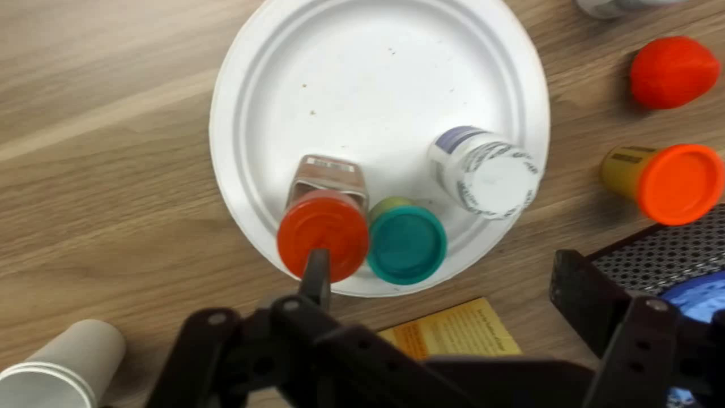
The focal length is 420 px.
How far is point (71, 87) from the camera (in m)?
0.265
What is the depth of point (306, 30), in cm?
25.5
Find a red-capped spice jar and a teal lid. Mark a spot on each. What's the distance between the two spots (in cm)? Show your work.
Red-capped spice jar: pixel (323, 222), depth ≈ 19.0 cm
Teal lid: pixel (409, 241), depth ≈ 25.6 cm
Offset in the image plane ≈ 4.8 cm
Depth offset = 25.6 - 19.0 = 6.6 cm
Distance = sqrt(offset in the image plane^2 + depth offset^2) = sqrt(4.8^2 + 6.6^2) = 8.2 cm
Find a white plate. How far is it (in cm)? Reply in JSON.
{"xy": [355, 75], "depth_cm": 27.3}
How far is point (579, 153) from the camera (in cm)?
30.2
